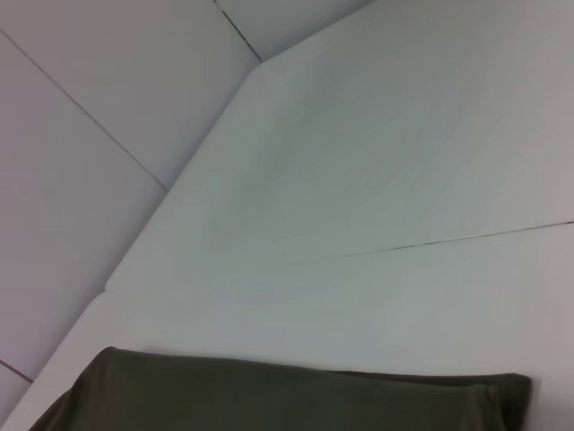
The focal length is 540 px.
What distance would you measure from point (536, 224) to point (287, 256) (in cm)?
25.6

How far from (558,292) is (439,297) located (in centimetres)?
8.1

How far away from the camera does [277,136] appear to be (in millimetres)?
826

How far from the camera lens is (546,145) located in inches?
17.12

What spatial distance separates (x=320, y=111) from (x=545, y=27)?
12.44 inches

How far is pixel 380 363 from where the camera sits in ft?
1.270

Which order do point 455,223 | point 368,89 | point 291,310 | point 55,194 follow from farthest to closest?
point 55,194 > point 368,89 > point 291,310 > point 455,223

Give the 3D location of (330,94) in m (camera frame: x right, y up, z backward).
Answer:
(0.057, 0.181, -0.803)

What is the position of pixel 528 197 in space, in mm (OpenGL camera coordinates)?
(176, 15, -408)

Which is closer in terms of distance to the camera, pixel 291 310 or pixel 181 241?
pixel 291 310

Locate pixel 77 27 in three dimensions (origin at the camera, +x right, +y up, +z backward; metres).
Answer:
(-0.352, 0.313, -0.901)

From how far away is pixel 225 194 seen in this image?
80.0 centimetres

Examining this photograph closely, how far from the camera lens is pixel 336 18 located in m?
1.038

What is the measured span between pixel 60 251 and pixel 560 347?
0.743 meters

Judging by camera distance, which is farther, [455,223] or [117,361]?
[117,361]

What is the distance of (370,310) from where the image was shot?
1.410 feet

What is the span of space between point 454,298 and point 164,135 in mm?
746

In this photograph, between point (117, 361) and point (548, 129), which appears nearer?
point (548, 129)

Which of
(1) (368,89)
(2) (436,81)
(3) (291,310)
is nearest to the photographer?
(3) (291,310)

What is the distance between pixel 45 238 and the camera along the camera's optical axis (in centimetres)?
83.4

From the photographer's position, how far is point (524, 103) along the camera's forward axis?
1.610 feet

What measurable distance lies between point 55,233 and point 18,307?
12.2 cm

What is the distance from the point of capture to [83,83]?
903 mm
